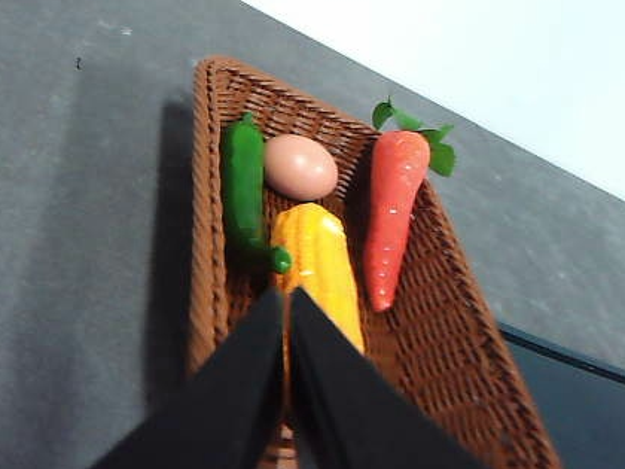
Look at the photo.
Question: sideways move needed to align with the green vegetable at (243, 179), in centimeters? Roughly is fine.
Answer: left 3

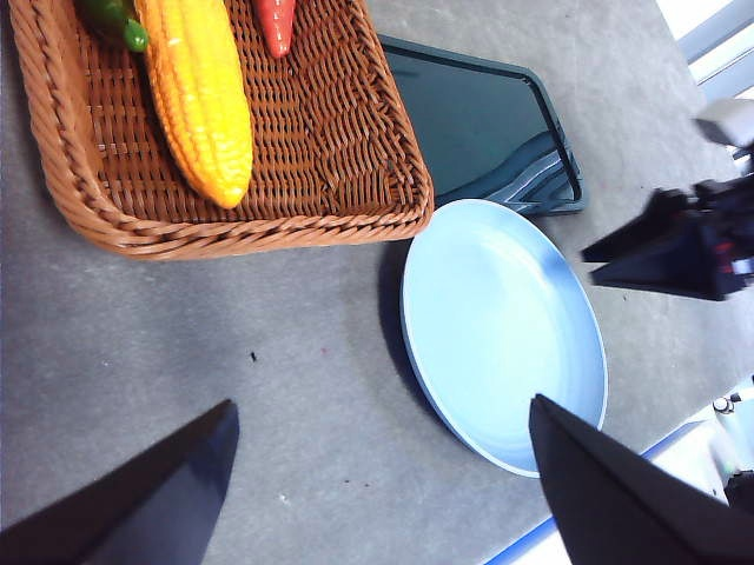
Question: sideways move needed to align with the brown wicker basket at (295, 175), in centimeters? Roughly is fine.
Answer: left 6

